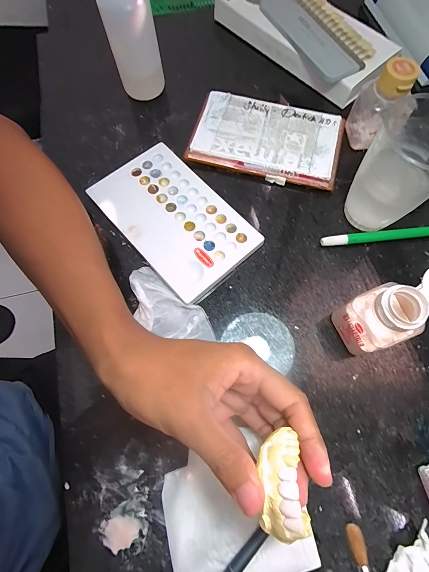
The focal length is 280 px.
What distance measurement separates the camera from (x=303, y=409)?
0.545 ft

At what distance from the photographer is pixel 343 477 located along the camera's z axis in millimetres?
202

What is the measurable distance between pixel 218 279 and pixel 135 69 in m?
0.24

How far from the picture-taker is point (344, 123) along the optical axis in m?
0.31

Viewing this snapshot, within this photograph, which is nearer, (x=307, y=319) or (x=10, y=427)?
(x=307, y=319)

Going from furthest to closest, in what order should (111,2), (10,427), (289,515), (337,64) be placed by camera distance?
(10,427) > (337,64) > (111,2) > (289,515)

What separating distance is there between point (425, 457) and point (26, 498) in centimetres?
43.5

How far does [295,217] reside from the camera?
27.7 centimetres

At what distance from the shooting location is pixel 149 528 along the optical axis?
0.20 metres

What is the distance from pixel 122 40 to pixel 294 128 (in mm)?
180

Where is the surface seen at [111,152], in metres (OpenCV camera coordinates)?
(-0.111, -0.143, 0.312)

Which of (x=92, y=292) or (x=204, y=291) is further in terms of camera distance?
(x=204, y=291)

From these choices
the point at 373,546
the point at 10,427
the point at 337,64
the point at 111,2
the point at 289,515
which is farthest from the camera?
the point at 10,427

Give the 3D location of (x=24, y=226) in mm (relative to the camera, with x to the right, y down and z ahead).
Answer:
(-140, -44, 213)

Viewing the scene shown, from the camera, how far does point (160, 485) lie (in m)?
0.20

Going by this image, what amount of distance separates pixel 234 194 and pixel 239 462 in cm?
23.5

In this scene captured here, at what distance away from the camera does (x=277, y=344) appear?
237mm

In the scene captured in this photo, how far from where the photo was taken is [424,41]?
0.33 metres

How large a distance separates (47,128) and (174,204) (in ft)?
0.56

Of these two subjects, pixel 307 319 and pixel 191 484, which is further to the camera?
pixel 307 319

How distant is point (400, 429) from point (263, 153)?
0.27m

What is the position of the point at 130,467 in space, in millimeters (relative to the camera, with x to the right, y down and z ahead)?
(-62, 134, 207)

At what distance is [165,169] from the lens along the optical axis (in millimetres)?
289
